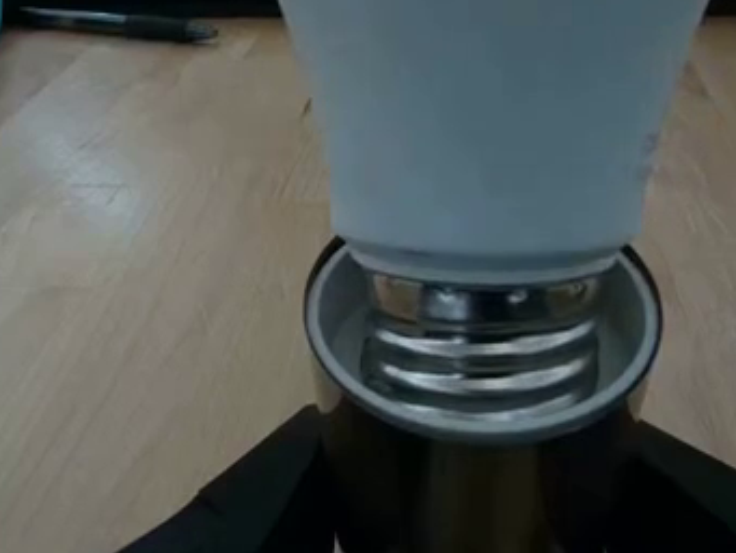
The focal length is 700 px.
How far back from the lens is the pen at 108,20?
38.5 cm.

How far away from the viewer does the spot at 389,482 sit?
7.8 cm.

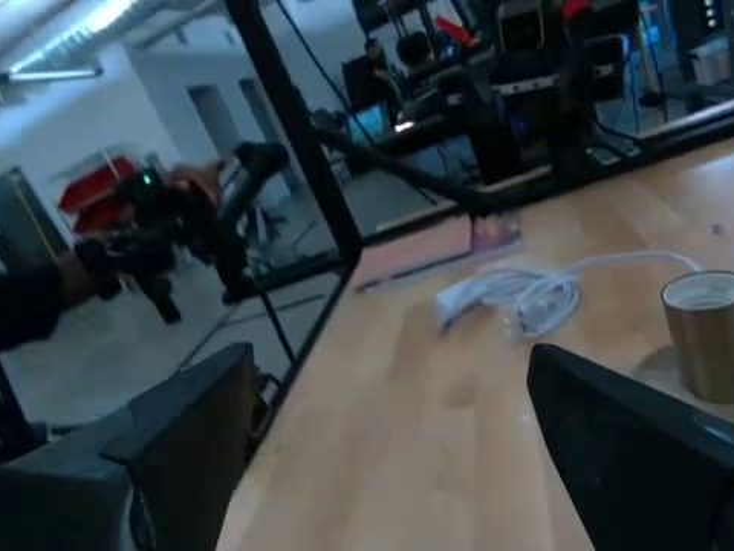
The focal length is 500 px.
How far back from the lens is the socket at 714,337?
26.7 cm.

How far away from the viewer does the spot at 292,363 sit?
57.2 cm.

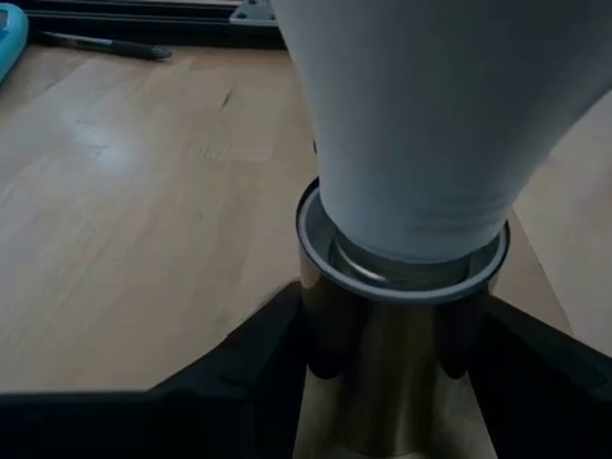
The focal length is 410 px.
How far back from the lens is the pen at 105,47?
36.5 cm.

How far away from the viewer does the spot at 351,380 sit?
8.5 cm.

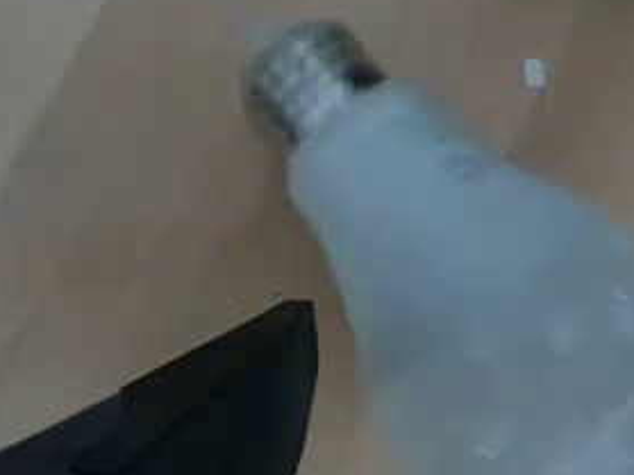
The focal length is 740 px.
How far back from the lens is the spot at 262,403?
8.8 cm.

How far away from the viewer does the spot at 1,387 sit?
15.7 cm.

